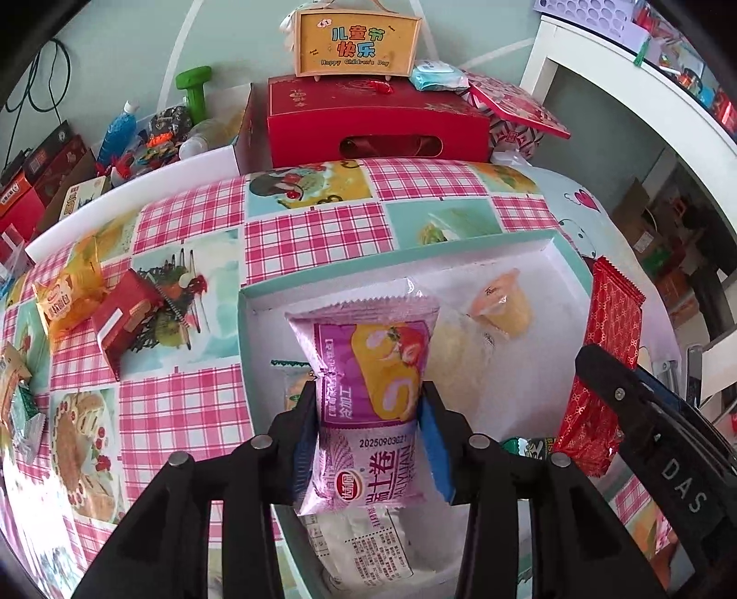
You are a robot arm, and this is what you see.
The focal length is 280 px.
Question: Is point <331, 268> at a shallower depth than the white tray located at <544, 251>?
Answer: yes

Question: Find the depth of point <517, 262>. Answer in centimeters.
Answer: 23.5 centimeters

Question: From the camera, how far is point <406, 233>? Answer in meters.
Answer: 0.239 meters

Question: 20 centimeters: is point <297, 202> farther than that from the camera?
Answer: yes

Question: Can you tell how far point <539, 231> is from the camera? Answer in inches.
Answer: 9.0 inches

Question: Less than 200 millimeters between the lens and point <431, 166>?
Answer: no

